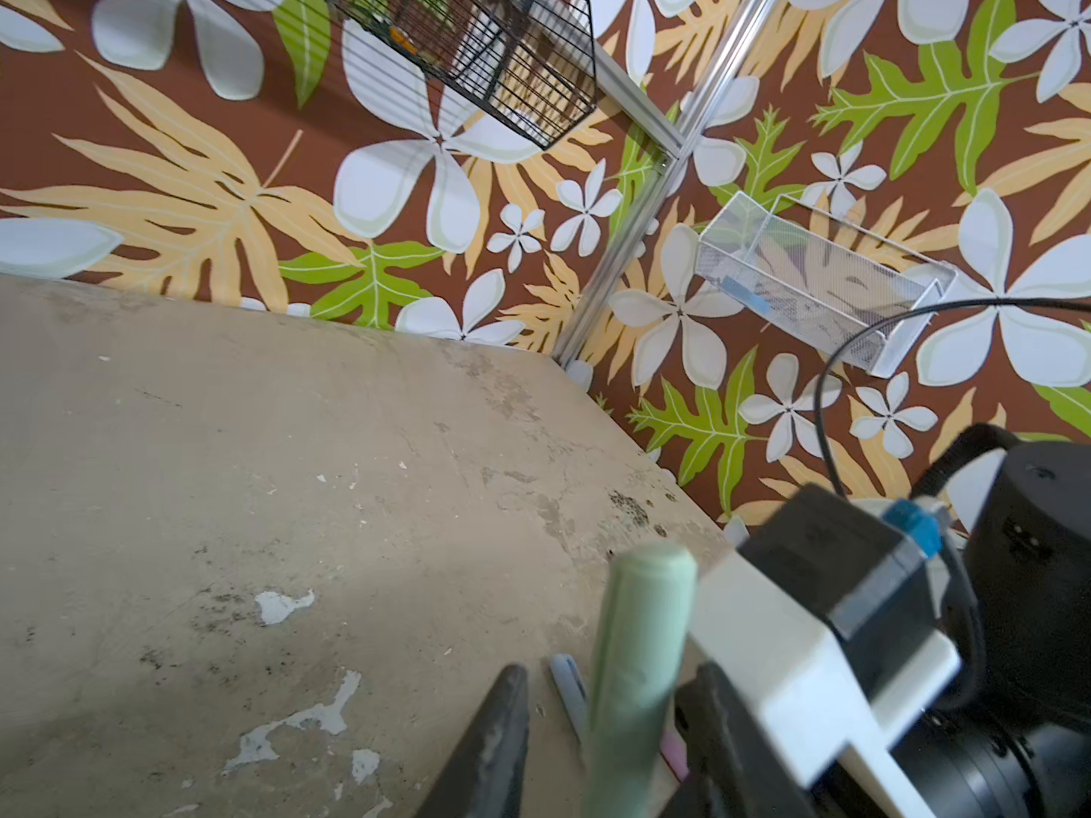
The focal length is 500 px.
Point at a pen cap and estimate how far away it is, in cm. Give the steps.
Location: (642, 626)
Edge pixels: (587, 694), (668, 710)
Apparent span = √((668 − 587)² + (710 − 694)²) = 83 px
Physical span ≈ 1.5 cm
Depth = focal length × physical span ÷ apparent span = 500 × 1.5 ÷ 83 = 9.0 cm
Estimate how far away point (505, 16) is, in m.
0.520
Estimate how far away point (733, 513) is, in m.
0.779
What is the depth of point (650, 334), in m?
0.868
